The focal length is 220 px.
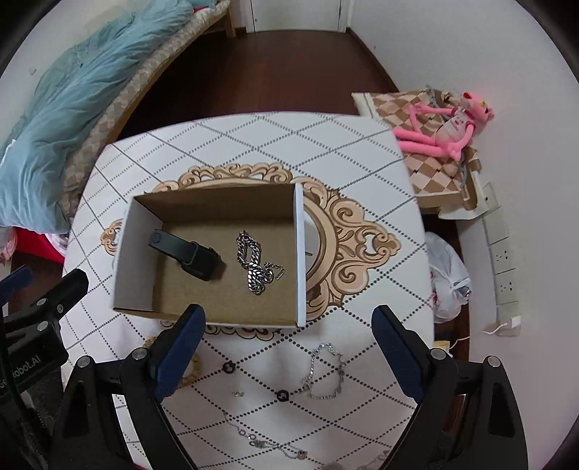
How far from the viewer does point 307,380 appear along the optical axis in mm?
200

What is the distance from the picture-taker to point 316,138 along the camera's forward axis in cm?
29.2

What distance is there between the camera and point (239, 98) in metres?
0.957

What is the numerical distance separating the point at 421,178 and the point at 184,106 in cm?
119.7

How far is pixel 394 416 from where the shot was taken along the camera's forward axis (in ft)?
0.587

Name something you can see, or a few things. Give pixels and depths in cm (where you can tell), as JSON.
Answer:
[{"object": "black watch band", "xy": [186, 253]}, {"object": "open cardboard box", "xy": [135, 253], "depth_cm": 19.7}]

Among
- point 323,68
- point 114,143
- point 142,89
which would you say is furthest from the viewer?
point 323,68

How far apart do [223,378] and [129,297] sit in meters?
0.131

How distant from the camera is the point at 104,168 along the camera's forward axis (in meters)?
0.298

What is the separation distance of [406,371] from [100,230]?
39.9 centimetres

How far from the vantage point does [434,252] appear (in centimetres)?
56.0

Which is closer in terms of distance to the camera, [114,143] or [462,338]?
[114,143]

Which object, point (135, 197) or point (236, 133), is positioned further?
point (236, 133)

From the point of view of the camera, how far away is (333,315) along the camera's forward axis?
22.0cm

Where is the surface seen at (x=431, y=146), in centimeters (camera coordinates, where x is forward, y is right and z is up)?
(53.8, 44.8, 31.0)

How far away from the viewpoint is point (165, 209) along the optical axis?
0.726 ft

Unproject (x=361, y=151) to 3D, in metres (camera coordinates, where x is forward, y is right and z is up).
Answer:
(0.284, 0.104, 0.134)

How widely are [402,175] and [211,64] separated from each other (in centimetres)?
162.5
